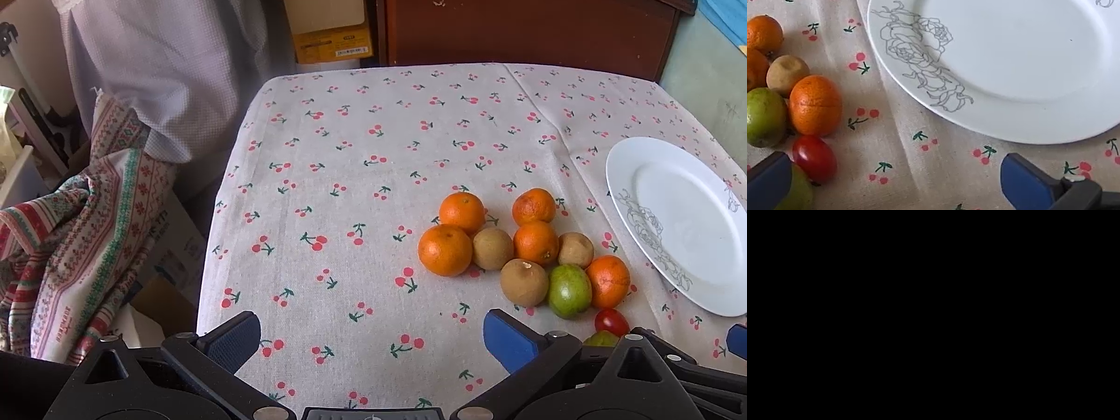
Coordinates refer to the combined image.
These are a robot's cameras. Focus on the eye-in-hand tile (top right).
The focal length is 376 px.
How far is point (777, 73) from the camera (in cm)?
20.5
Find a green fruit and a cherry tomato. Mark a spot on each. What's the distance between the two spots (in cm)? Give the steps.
Green fruit: at (761, 117), depth ~ 18.4 cm
Cherry tomato: at (814, 157), depth ~ 17.9 cm
Offset in the image plane ~ 3.4 cm
Depth offset = 18.4 - 17.9 = 0.5 cm
Total distance = sqrt(offset in the image plane**2 + depth offset**2) = sqrt(3.4**2 + 0.5**2) = 3.4 cm
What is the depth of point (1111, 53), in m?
0.23
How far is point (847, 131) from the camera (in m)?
0.20
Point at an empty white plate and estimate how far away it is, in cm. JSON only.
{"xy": [1011, 84], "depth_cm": 21.8}
